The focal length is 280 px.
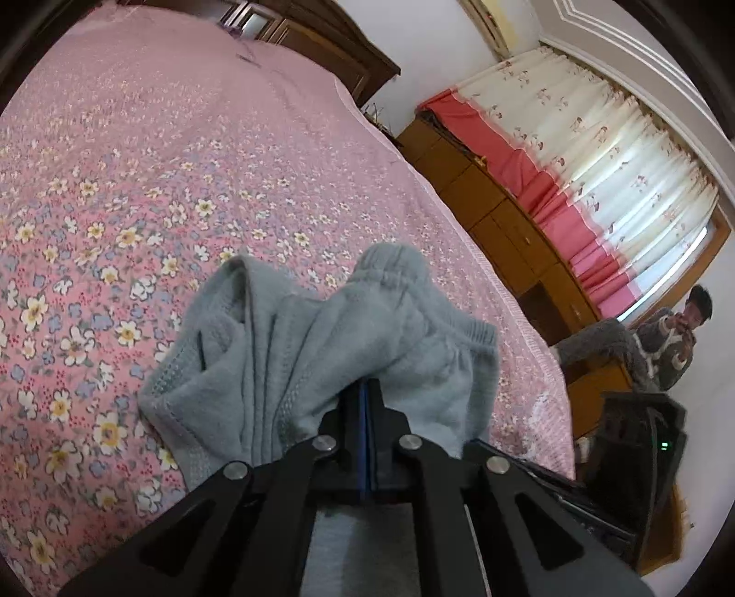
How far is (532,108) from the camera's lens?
1660 millimetres

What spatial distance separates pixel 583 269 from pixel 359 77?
6.751 feet

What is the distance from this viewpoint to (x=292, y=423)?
9.5cm

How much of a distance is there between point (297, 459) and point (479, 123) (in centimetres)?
276.2

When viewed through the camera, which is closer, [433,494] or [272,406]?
[433,494]

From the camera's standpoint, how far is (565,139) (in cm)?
152.5

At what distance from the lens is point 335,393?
0.10 m

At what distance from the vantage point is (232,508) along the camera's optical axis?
5.1 centimetres

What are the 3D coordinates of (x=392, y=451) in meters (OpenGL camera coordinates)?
(0.011, -0.039, -0.076)

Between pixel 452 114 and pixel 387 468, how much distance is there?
2873mm

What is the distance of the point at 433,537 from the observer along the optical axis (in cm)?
4.3

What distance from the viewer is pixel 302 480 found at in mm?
62

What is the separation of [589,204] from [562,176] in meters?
0.31

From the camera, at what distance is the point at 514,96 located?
5.686 feet

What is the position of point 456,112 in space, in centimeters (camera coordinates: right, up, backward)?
(94.3, 184.0, -203.9)

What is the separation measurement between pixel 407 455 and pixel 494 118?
2.78 m

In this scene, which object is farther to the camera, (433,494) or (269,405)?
(269,405)

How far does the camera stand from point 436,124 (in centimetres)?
214.5

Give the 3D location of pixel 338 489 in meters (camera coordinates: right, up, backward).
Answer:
(-0.004, -0.044, -0.064)

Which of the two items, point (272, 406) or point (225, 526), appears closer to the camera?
point (225, 526)

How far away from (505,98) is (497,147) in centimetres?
62.6
